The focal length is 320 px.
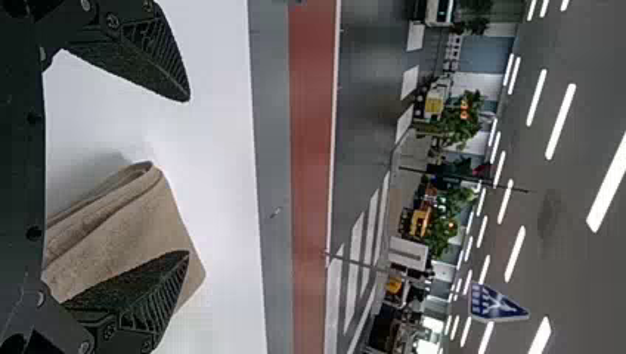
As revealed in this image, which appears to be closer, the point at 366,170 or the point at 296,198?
the point at 296,198

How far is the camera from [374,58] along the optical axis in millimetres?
4165

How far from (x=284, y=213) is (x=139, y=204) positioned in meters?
2.292

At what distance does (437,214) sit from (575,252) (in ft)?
22.065

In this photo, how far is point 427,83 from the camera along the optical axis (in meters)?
9.469

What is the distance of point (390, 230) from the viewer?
809.5 centimetres

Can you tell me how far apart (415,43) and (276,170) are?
580.3 centimetres

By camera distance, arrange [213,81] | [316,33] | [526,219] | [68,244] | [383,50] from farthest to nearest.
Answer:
[526,219] → [383,50] → [316,33] → [213,81] → [68,244]

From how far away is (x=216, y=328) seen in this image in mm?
544

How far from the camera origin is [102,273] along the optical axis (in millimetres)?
297

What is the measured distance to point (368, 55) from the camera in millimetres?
3911

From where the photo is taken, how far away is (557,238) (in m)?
4.417

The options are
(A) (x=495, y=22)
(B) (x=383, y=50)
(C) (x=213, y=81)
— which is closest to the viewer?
(C) (x=213, y=81)

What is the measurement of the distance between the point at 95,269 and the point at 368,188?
498.0 cm

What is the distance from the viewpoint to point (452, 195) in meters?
10.769

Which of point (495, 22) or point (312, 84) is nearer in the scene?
point (312, 84)

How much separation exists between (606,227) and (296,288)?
3.231 metres

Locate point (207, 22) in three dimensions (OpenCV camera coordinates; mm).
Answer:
(-133, -193, 400)

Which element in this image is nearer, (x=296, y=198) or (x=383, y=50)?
(x=296, y=198)

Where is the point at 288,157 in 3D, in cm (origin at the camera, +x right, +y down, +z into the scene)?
(-18.9, -14.4, 247.1)

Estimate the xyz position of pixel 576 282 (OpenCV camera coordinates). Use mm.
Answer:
(3011, 1223, 3618)

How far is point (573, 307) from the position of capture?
357.5 centimetres

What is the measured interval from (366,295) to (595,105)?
5059 mm
